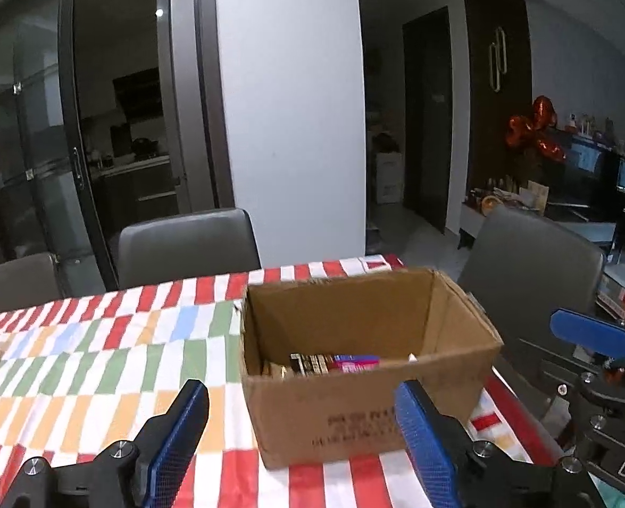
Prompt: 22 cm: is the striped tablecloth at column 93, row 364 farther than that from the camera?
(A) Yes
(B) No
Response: (A) Yes

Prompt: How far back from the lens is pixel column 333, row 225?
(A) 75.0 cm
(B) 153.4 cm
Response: (B) 153.4 cm

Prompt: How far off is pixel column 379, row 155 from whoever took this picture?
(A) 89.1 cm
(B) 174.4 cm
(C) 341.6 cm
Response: (C) 341.6 cm

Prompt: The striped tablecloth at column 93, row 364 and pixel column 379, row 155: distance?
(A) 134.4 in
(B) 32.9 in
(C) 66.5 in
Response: (A) 134.4 in

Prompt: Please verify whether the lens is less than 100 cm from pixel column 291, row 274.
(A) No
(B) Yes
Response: (B) Yes

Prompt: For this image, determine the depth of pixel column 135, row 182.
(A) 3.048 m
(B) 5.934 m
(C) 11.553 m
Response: (A) 3.048 m

